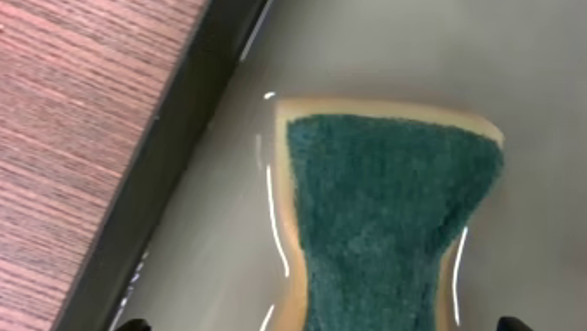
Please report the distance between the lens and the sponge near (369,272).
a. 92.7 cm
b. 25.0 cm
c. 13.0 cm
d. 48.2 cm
c.
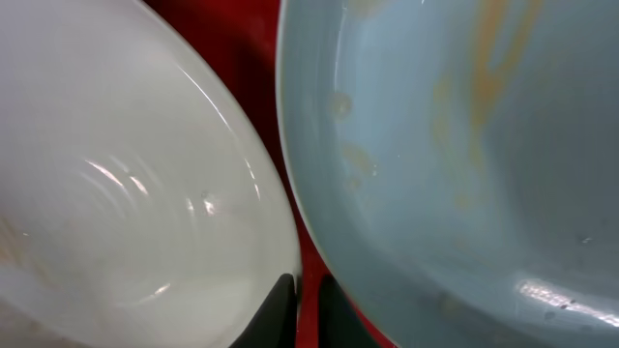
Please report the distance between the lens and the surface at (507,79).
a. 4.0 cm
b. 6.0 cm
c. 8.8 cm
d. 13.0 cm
c.
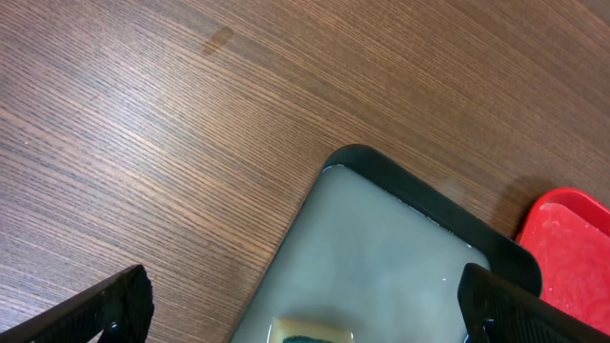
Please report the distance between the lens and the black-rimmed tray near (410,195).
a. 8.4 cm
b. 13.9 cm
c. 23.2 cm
c.
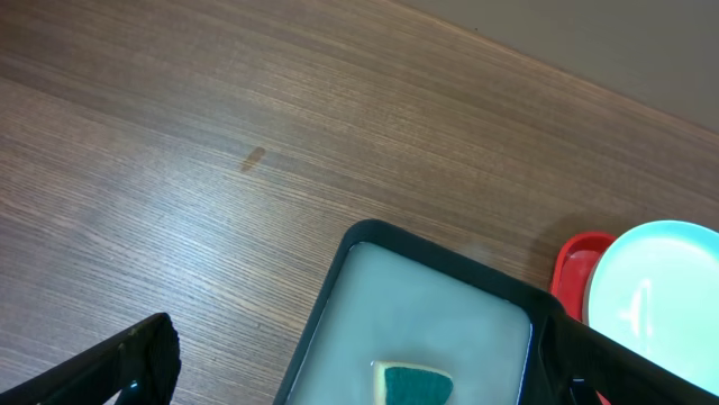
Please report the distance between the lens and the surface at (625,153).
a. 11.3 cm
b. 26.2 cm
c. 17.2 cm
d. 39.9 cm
d.
